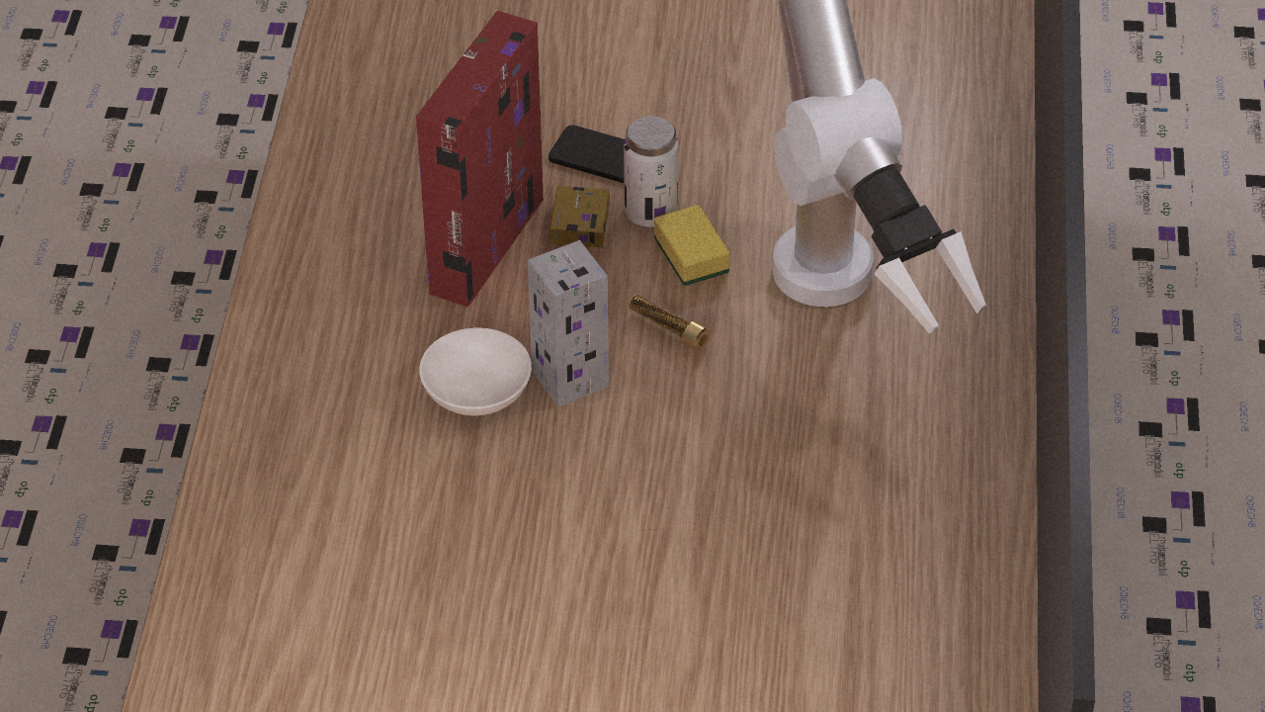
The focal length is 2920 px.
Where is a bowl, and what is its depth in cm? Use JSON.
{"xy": [475, 371], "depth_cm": 343.7}
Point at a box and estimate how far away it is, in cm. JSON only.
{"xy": [480, 157], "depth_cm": 340.3}
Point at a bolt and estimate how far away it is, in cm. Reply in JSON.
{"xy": [672, 322], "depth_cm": 346.6}
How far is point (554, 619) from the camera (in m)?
3.184
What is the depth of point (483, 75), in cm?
337.2
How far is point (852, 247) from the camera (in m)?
3.507
